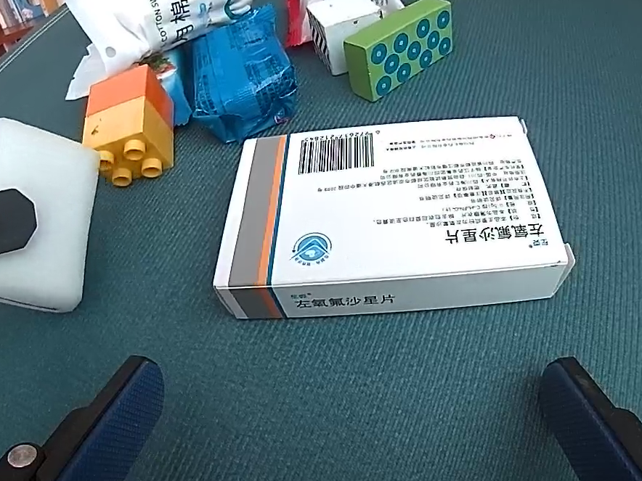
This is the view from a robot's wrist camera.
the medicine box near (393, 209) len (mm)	99
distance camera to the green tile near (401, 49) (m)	0.188
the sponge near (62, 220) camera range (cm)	12.7
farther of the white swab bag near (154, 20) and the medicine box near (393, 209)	white swab bag
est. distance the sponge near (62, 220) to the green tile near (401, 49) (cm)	15.4
